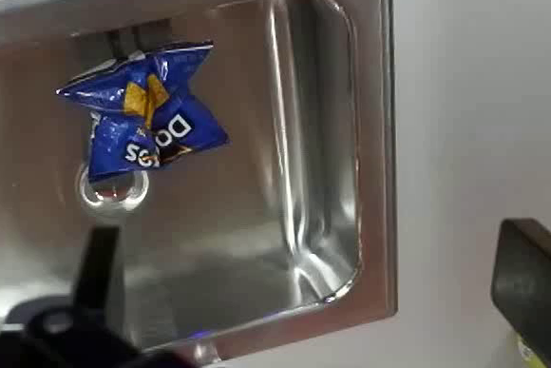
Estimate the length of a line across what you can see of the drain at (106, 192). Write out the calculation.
True span ≈ 6.5 cm
Edge pixels: (77, 190), (145, 196)
Span in pixels = √((145 − 77)² + (196 − 190)²) = 68 px
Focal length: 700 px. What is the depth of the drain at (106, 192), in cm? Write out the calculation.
Depth = focal length × true span / span in pixels = 700 × 6.5 / 68 = 66.9 cm
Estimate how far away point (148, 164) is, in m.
0.626
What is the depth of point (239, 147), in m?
0.674
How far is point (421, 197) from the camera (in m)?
0.629
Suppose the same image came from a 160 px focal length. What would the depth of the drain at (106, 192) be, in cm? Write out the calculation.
Depth = focal length × true span / span in pixels = 160 × 6.5 / 68 = 15.3 cm
